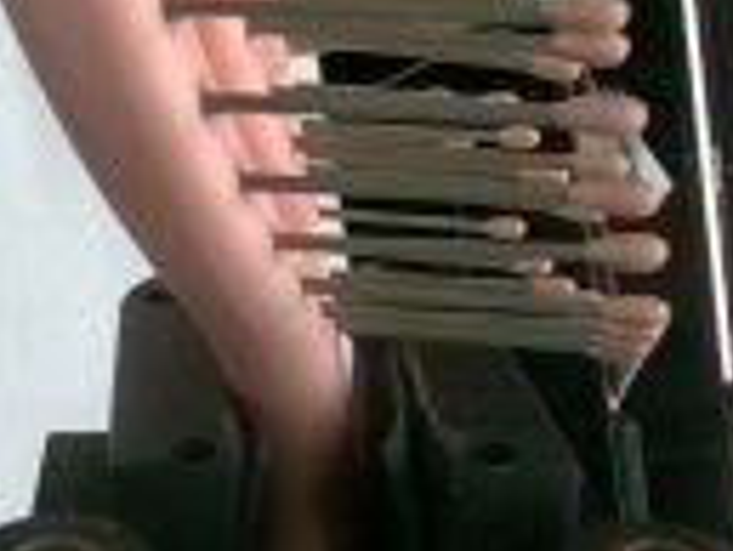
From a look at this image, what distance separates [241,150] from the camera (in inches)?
3.30

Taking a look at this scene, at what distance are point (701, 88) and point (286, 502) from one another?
64.34 inches

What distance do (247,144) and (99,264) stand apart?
0.485 ft

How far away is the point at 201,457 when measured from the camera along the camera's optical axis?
0.266 feet

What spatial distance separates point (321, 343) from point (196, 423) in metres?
0.012

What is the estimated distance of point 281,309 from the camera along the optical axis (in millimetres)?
87

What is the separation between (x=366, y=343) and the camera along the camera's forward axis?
0.326 ft

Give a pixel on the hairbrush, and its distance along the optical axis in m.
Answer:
(241, 59), 0.084 m

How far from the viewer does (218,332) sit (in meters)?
0.087

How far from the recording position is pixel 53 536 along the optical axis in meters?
0.074

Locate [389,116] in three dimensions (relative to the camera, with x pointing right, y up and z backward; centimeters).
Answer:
(0.1, 1.2, -9.2)

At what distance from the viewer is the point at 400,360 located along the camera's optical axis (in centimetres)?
9.7

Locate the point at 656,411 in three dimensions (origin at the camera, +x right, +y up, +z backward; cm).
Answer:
(38.8, -19.0, -175.5)

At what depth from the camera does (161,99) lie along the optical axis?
0.248 feet
